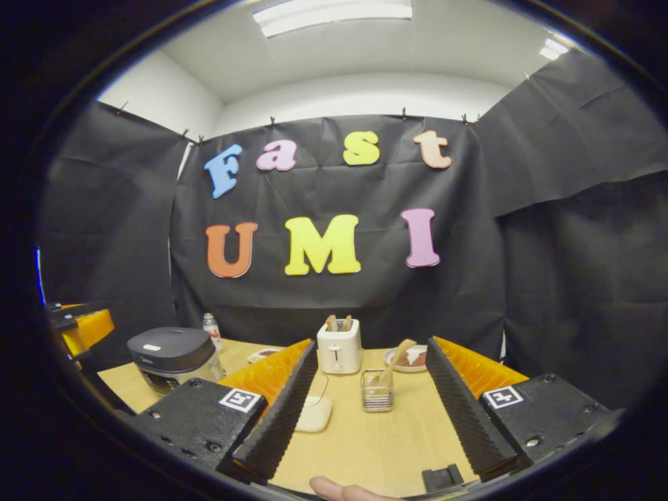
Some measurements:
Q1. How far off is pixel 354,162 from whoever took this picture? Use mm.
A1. 1036 mm

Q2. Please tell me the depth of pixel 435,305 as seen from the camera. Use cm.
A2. 92.4 cm

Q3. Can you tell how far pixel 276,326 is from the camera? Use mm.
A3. 975 mm

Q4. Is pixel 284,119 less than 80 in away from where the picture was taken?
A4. yes

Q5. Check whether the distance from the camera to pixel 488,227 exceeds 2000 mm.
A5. no

